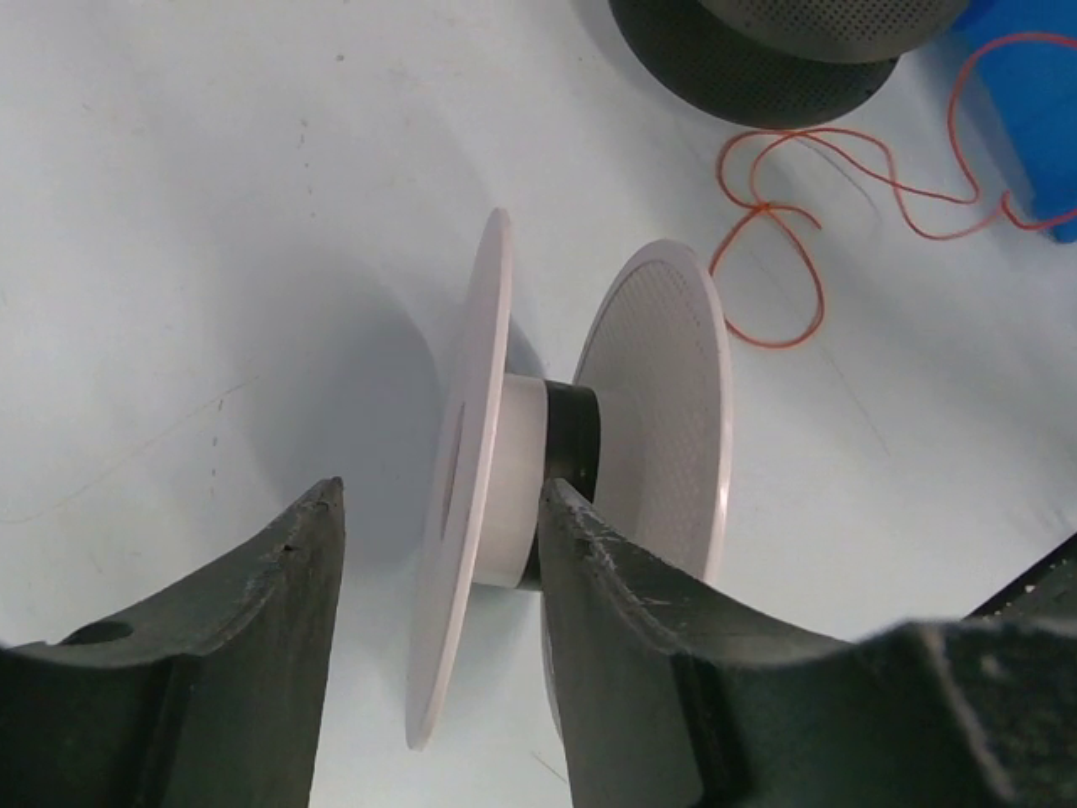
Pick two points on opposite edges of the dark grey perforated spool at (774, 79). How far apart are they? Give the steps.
Physical span ≈ 15.1 cm
Edge pixels: (622, 34), (858, 104)
Apparent span = √((858 − 622)² + (104 − 34)²) = 246 px
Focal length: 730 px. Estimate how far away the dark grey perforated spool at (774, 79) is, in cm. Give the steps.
Distance = focal length × physical span ÷ apparent span = 730 × 15.1 ÷ 246 = 44.8 cm
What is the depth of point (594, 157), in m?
0.424
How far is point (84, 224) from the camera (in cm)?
38.8
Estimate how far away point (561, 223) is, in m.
0.414
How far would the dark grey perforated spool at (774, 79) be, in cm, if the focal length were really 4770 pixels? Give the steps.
Distance = focal length × physical span ÷ apparent span = 4770 × 15.1 ÷ 246 = 292.8 cm
